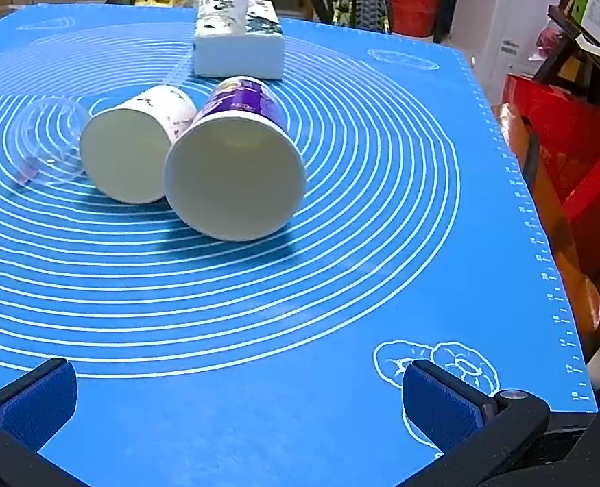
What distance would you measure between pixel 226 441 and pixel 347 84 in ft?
1.316

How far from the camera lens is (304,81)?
1.658 feet

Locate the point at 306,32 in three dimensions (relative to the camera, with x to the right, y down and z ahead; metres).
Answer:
(0.012, -0.275, 0.631)

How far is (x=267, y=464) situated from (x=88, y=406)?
0.279 ft

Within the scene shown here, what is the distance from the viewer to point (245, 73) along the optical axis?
487 millimetres

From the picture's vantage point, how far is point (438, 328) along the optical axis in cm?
27.6

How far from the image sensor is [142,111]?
0.945ft

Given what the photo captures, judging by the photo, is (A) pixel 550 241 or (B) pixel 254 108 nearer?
(B) pixel 254 108

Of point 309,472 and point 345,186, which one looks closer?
point 309,472

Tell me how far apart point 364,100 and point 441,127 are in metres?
0.080

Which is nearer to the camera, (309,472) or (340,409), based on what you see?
(309,472)

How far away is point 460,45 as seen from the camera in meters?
1.765

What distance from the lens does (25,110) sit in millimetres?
405

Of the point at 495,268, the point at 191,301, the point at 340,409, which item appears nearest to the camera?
the point at 340,409

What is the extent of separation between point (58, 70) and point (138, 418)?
41.6 cm

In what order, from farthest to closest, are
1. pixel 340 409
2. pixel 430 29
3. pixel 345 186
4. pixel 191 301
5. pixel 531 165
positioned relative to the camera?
1. pixel 430 29
2. pixel 531 165
3. pixel 345 186
4. pixel 191 301
5. pixel 340 409

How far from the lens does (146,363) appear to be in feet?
0.770

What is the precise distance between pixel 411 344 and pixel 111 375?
0.505ft

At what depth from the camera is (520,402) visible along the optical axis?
0.294 feet

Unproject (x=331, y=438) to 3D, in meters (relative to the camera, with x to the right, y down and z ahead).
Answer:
(0.015, 0.087, 0.218)

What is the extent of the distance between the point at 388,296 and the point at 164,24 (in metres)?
0.507

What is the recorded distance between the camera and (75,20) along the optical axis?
610 mm

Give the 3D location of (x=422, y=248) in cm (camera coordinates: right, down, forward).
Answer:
(7.9, 0.3, 32.6)
